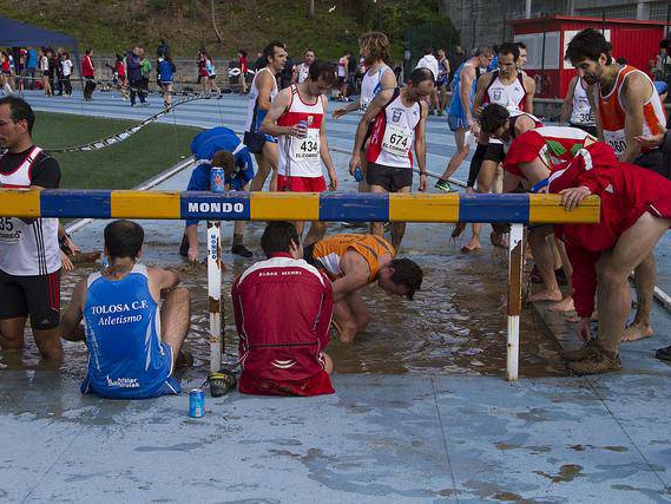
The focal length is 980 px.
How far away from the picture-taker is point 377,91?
10.6 meters

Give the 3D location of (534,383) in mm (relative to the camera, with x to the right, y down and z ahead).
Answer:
(1118, 734, 5482)

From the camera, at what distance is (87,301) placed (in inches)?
198

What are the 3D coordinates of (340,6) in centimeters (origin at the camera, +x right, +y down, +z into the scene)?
(26, -1364, 5437)

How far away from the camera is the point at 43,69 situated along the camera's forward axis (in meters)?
39.9

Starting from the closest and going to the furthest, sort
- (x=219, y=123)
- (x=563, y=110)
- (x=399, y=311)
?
(x=399, y=311) < (x=563, y=110) < (x=219, y=123)

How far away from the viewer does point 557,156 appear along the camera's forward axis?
678cm

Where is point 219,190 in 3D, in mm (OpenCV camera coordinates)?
(-663, -352, 5611)

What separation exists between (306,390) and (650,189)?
223 cm

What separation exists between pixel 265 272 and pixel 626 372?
2.21m

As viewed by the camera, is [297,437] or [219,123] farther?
[219,123]

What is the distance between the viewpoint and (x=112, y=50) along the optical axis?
51.5 metres

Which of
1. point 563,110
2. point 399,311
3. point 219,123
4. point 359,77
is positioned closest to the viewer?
point 399,311

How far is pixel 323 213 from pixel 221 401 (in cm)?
115

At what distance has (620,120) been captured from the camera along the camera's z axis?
6356 mm

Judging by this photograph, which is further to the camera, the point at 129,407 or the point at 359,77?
the point at 359,77

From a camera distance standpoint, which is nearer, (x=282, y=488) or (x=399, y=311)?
(x=282, y=488)

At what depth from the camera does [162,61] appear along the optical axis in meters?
33.5

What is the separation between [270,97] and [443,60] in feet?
71.7

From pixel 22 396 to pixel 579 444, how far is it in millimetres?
2892

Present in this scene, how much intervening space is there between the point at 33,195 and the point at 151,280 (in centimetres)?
86

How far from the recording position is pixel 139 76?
34.5m

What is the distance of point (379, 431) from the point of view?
470cm
